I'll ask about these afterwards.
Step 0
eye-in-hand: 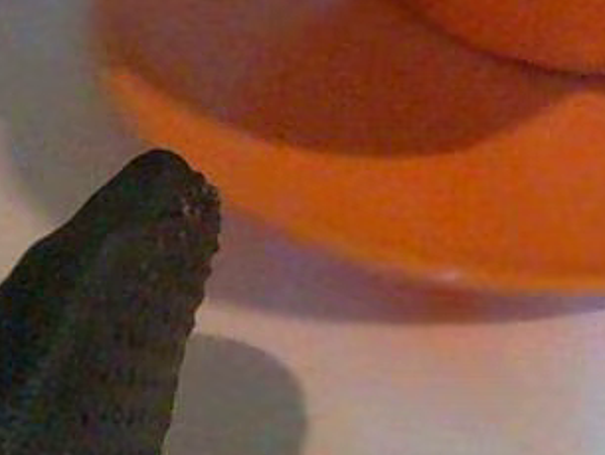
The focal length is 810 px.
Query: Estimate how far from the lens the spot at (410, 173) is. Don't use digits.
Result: Seventeen centimetres
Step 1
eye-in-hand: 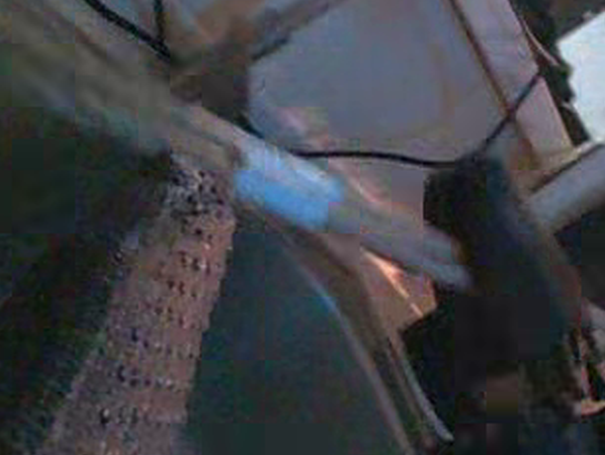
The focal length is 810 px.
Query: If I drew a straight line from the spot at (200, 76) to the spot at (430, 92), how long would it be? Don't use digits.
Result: Twenty-five centimetres
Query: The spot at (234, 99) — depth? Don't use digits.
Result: Forty-nine centimetres
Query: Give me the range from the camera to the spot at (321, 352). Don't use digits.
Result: Sixty-three centimetres
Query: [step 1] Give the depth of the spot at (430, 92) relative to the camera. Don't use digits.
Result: Sixty-seven centimetres
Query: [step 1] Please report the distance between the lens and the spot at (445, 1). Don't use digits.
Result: Fifty-nine centimetres
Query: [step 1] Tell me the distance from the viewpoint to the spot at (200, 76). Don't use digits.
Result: Forty-nine centimetres
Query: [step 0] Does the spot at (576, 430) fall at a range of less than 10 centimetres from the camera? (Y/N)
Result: N
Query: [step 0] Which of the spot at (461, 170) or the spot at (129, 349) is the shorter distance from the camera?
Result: The spot at (129, 349)
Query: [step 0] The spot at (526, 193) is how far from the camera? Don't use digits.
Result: Seventeen centimetres
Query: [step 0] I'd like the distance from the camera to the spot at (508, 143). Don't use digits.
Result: Eighteen centimetres
